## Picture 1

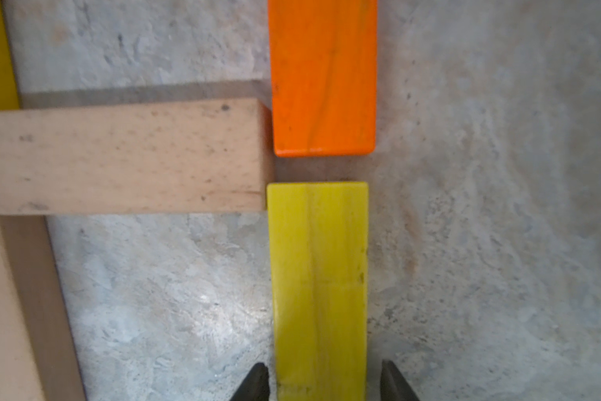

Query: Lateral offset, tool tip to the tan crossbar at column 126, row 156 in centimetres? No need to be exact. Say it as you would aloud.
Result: Left six centimetres.
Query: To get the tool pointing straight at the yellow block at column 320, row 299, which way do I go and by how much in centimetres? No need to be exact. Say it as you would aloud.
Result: Left zero centimetres, up three centimetres.
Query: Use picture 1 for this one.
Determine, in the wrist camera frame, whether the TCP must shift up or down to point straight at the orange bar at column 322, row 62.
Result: Up.
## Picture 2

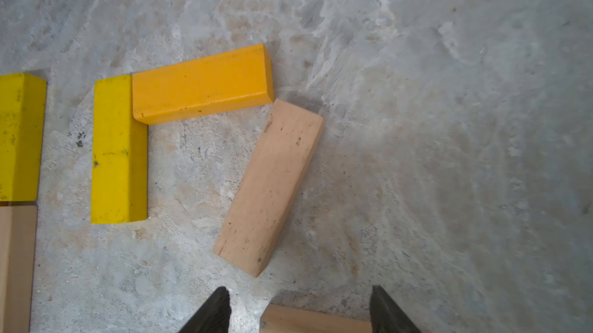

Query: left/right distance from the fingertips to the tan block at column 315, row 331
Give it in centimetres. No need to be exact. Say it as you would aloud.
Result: Right one centimetre.
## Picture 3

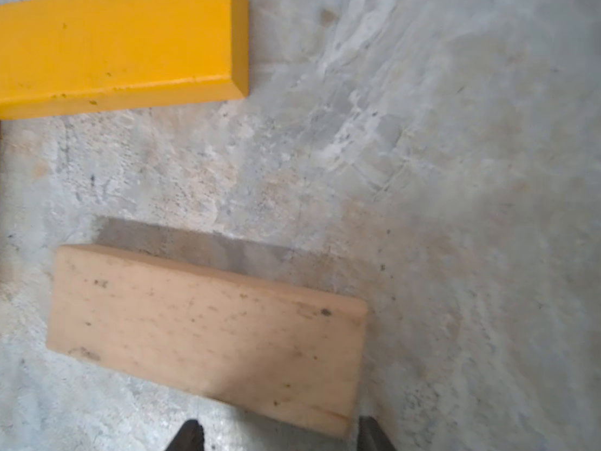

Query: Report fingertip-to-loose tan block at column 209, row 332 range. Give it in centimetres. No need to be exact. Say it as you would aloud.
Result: Three centimetres.
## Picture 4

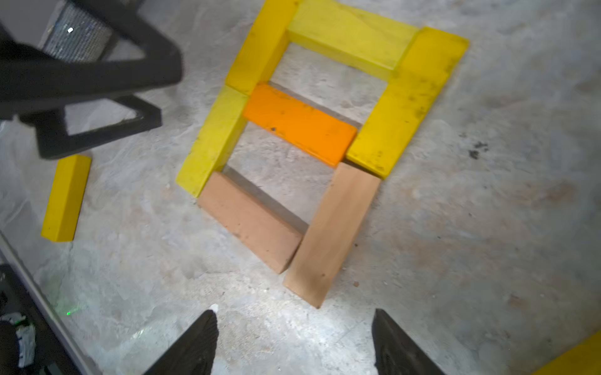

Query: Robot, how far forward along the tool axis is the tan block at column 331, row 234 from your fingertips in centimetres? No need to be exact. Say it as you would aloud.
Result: Six centimetres.
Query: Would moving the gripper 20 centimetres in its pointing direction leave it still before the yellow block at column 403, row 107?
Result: No.
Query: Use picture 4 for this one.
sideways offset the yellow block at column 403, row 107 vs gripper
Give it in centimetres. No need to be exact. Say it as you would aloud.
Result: Right seven centimetres.
